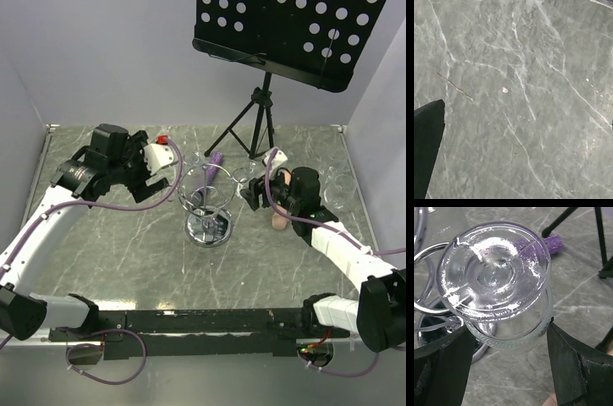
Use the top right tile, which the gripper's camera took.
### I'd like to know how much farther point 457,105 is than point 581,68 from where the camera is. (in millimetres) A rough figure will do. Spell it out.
one hundred eighteen millimetres

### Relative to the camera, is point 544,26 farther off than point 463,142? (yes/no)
no

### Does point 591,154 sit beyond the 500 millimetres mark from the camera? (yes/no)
no

